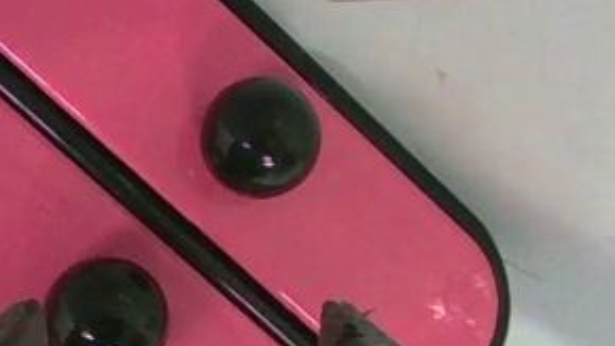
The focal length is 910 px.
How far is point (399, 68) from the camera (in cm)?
22.7
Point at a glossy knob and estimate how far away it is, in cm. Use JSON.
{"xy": [257, 139], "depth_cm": 22.1}
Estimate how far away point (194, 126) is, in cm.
23.9
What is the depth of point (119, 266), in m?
0.218
